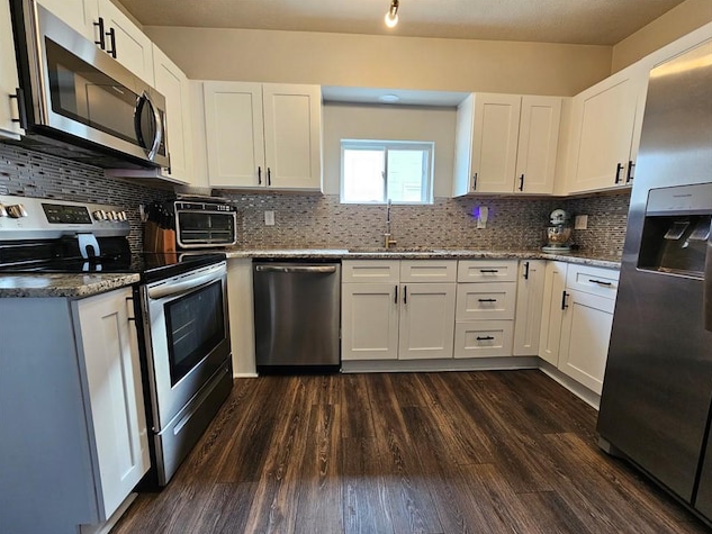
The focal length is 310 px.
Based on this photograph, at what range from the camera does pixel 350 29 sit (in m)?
2.32

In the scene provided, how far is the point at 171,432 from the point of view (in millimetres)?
1329

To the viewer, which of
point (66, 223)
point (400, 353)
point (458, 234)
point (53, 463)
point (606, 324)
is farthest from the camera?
point (458, 234)

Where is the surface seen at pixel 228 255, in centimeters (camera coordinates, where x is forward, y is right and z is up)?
(204, -85, 8)

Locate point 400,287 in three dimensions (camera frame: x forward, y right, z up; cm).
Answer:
(224, 33, -15)

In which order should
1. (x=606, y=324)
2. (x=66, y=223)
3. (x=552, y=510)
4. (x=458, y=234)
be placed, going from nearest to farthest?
(x=552, y=510) → (x=66, y=223) → (x=606, y=324) → (x=458, y=234)

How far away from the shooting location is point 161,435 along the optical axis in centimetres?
127

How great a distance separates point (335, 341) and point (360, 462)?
2.97ft

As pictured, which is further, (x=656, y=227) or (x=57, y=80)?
(x=656, y=227)

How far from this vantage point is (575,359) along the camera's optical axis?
2.04m

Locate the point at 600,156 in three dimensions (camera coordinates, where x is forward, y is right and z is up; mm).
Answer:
(2117, 1691, 765)

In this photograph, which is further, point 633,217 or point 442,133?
point 442,133

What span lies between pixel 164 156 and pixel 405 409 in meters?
2.08

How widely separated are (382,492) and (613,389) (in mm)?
1186

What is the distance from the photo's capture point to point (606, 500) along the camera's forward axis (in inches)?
49.8

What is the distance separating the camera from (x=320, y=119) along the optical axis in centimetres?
229

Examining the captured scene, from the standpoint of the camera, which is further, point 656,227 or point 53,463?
point 656,227

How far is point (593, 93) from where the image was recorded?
2173mm

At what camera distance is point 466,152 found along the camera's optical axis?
2.50 metres

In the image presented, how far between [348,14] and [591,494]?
3.05 meters

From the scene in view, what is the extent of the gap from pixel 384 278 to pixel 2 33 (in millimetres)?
1997

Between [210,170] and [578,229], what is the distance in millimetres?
3052

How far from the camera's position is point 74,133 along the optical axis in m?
1.14
